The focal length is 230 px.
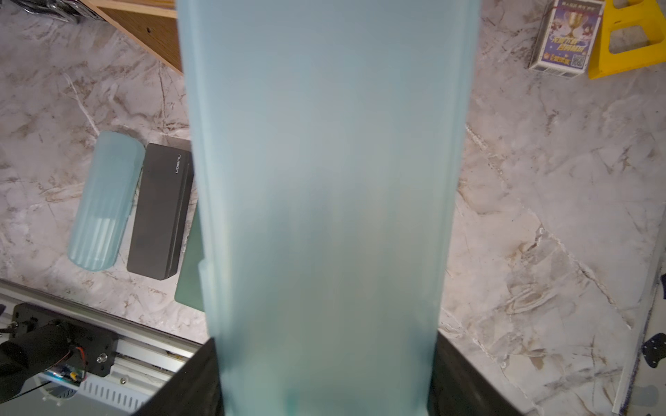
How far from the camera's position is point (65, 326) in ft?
1.312

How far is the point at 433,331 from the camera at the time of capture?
0.243ft

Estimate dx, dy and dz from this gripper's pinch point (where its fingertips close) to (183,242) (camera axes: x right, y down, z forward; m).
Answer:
(-0.243, 0.005, 0.297)

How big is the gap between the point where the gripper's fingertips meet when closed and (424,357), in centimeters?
3.7

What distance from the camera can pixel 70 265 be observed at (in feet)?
1.374

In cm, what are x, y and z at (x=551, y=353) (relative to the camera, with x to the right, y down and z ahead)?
(31.9, 19.6, 33.4)

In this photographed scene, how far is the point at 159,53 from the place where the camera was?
0.995 ft

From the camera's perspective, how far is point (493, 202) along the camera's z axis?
0.340m

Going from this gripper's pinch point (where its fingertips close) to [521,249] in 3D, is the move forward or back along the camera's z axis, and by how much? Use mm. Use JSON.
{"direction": "forward", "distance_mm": 241}

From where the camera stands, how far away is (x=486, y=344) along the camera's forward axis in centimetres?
34.3

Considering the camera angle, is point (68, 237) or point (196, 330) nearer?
point (196, 330)

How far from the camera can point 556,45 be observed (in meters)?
0.313

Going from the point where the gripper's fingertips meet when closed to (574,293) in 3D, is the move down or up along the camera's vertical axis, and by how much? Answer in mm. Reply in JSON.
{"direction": "down", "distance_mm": 63}

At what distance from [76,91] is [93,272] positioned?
0.985ft

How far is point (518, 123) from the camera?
1.100ft

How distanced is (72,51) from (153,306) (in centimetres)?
44.2

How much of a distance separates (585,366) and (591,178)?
0.248m

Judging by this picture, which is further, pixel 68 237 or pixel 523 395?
pixel 68 237

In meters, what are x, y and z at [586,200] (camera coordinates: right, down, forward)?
(0.362, -0.008, 0.327)

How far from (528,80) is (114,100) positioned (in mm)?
662

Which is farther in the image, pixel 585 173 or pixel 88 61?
pixel 88 61

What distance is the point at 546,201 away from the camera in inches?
13.09

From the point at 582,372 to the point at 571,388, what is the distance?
0.087 ft

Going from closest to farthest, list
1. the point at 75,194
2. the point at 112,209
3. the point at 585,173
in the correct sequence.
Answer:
1. the point at 585,173
2. the point at 112,209
3. the point at 75,194

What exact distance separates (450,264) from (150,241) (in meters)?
0.466

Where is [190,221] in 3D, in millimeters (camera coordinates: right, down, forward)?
(-232, 23, 393)

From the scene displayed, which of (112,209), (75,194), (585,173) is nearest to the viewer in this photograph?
(585,173)
